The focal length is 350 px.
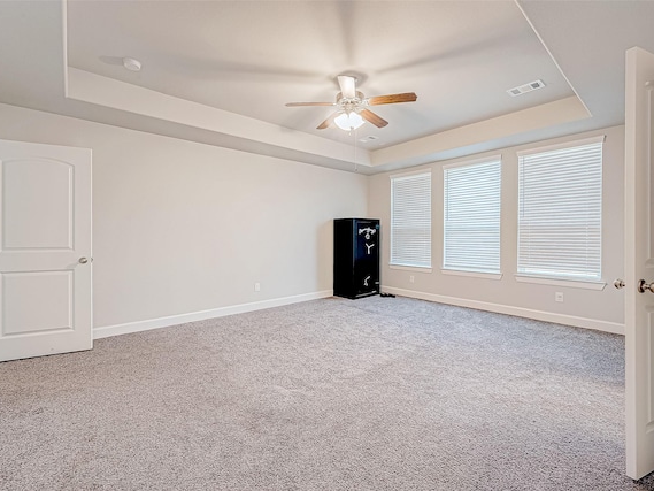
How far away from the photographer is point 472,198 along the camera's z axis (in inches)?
213

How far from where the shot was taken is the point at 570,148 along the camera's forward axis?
4422 mm

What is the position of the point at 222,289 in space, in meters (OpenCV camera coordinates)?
(-1.46, 0.61, 4.83)

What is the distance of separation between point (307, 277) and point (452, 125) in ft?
10.4

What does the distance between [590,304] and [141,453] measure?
4849mm

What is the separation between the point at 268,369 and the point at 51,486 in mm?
1577

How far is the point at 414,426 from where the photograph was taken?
6.80ft

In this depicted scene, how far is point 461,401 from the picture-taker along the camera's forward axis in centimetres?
238

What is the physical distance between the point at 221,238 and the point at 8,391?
2.77 meters

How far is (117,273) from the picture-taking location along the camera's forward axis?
154 inches

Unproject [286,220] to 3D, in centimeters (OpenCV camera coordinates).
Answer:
(-65, -41, 560)

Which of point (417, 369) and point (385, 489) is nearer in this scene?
point (385, 489)

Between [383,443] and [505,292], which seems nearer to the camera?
[383,443]

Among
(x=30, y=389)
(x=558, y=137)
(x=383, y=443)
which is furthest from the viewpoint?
(x=558, y=137)

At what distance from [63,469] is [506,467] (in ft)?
6.96

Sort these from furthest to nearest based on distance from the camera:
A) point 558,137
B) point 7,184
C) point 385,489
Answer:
1. point 558,137
2. point 7,184
3. point 385,489

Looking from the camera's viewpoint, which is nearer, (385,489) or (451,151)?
(385,489)

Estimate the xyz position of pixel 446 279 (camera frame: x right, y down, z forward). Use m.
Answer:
(1.94, 0.56, 5.76)

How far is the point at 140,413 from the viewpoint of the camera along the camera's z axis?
2.16 meters

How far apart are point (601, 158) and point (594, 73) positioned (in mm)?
1831

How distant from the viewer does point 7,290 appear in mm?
3014

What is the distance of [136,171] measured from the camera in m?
4.03

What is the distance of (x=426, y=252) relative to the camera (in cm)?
603
